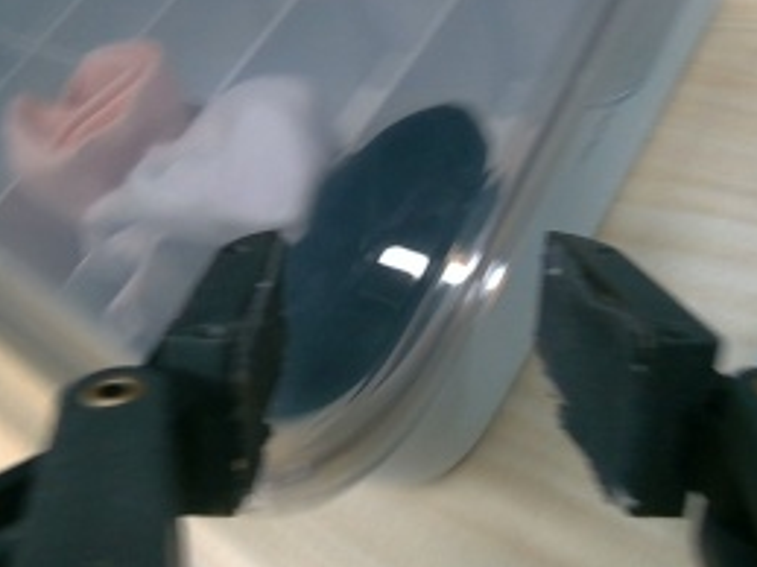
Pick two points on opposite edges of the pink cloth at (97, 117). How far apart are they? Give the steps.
Real span: about 5.8 cm
Opposite edges: (17, 184), (166, 61)
Apparent span = sqrt((166 - 17)^2 + (184 - 61)^2) = 193 px
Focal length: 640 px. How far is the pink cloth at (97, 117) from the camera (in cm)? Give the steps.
Distance = focal length * real span / apparent span = 640 * 5.8 / 193 = 19.2 cm
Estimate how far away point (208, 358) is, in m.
0.07
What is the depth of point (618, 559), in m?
0.15
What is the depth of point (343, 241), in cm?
13.2
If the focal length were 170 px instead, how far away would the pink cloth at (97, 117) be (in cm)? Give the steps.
Distance = focal length * real span / apparent span = 170 * 5.8 / 193 = 5.1 cm
